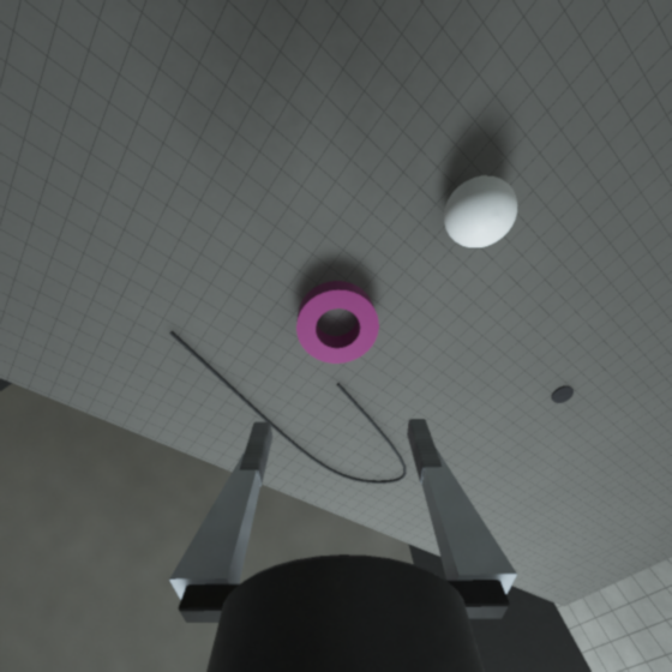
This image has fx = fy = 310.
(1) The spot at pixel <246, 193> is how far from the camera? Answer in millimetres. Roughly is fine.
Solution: 190 mm
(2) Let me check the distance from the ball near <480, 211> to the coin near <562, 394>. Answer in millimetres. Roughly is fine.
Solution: 214 mm
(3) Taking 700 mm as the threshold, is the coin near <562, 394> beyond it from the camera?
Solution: no
